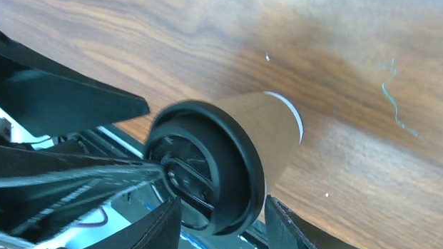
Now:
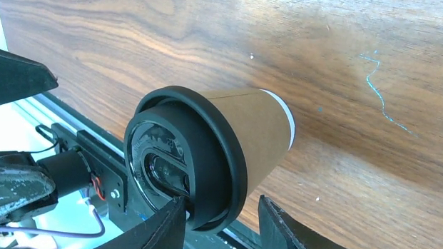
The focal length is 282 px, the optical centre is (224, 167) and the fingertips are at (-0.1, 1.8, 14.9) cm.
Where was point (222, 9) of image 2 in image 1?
[238, 8]
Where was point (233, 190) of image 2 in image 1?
[251, 198]
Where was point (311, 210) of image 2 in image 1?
[320, 205]
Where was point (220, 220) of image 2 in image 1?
[239, 223]
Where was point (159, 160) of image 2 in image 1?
[179, 169]
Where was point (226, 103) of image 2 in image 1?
[248, 119]
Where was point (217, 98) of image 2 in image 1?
[239, 113]
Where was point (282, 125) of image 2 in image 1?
[295, 135]
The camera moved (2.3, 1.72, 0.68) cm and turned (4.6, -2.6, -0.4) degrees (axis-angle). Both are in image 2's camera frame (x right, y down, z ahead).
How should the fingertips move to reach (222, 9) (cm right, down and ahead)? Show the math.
In image 1: (238, 8)
Lens distortion: small
Without the rotation = (238, 8) rotated by (-4.6, 2.6, 0.4) degrees = (251, 36)
Disparity in x = 251 - 222 = 29 px
Pixels from centre = 251 - 224 = 27 px
Depth = (focal length × move right - pixels from centre × move ahead) / disparity = (282 × 2.3 - 27 × 0.68) / 29 = (648.6 - 18.36) / 29 = 630.24 / 29 = 21.7 cm
Right of the camera = (x - centre x) × depth / focal length = (222 - 224) × 21.7 / 282 = -0.2 cm
Down from the camera = (y - centre y) × depth / focal length = (9 - 167) × 21.7 / 282 = -12.2 cm
Offset = (right, down, depth) - fingertips = (-0.2, -12.2, 21.7) - (-0.1, 1.8, 14.9) = (-0.1, -14.0, 6.8) cm
Is that point where the fingertips would close? no
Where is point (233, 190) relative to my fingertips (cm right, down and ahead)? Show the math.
In image 1: (251, 198)
Lens distortion: small
Without the rotation = (251, 198) rotated by (-4.6, 2.6, 0.4) degrees = (264, 222)
Disparity in y = 222 - 190 = 32 px
Pixels from centre = 222 - 167 = 55 px
Depth = (focal length × move down - pixels from centre × move ahead) / disparity = (282 × 1.72 - 55 × 0.68) / 32 = (485.04 - 37.4) / 32 = 447.64 / 32 = 14.0 cm
Right of the camera = (x - centre x) × depth / focal length = (233 - 224) × 14.0 / 282 = 0.4 cm
Down from the camera = (y - centre y) × depth / focal length = (190 - 167) × 14.0 / 282 = 1.1 cm
Offset = (right, down, depth) - fingertips = (0.4, 1.1, 14.0) - (-0.1, 1.8, 14.9) = (0.5, -0.7, -0.9) cm
Is that point where the fingertips would close? maybe
